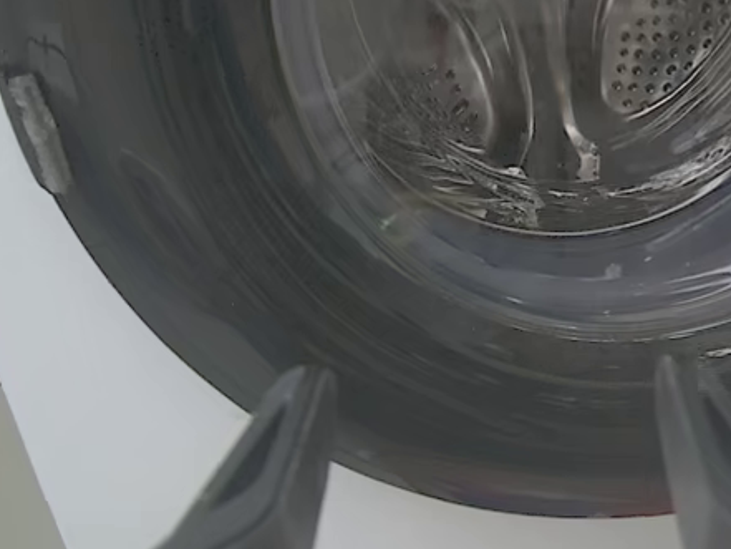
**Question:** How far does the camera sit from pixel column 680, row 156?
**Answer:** ~42.3 centimetres

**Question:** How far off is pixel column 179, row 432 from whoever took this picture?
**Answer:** ~45.6 centimetres

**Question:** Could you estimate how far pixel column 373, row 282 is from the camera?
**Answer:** ~38.8 centimetres

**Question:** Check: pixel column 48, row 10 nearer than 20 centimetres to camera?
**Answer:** no

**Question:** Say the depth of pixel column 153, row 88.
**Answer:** ~34.1 centimetres

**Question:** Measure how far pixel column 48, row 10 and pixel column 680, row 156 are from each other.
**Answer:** ~29.8 centimetres

